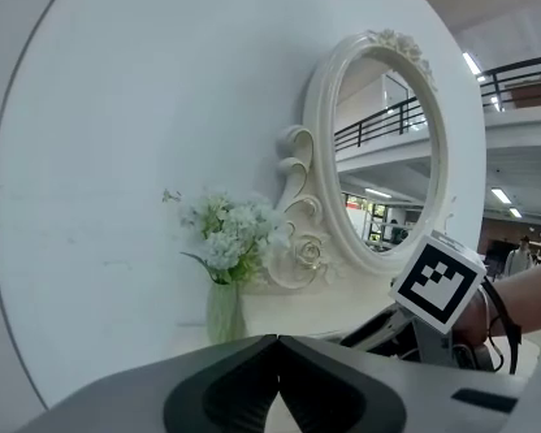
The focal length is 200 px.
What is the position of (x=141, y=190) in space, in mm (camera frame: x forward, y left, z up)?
(332, 238, 53)

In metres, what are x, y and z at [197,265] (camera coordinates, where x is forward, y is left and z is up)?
(0.371, 0.147, -0.096)

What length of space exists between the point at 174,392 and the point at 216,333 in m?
0.301

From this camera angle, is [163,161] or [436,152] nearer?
[163,161]

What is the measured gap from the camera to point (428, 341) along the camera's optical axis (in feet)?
0.396

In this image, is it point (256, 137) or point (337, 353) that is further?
point (256, 137)

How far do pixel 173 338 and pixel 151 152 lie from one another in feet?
1.265

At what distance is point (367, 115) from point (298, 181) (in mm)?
4568

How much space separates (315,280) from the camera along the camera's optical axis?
394 mm

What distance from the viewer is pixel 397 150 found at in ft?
10.134

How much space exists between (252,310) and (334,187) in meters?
0.273

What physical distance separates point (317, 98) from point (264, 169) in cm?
17.7

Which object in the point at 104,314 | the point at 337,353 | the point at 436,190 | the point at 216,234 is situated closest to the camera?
the point at 337,353

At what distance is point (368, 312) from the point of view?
0.330 m

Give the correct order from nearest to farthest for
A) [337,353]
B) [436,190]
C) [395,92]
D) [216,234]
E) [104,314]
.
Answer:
[337,353] < [216,234] < [104,314] < [436,190] < [395,92]

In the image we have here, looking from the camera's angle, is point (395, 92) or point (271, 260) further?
point (395, 92)

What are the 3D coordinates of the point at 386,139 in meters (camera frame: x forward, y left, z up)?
(3.341, -2.178, 1.511)

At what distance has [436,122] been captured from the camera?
508 mm

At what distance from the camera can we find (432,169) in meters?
0.549

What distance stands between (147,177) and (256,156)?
210 millimetres

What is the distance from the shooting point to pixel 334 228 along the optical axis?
38.5cm

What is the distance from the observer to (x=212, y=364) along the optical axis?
0.066 meters

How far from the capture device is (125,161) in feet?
1.045
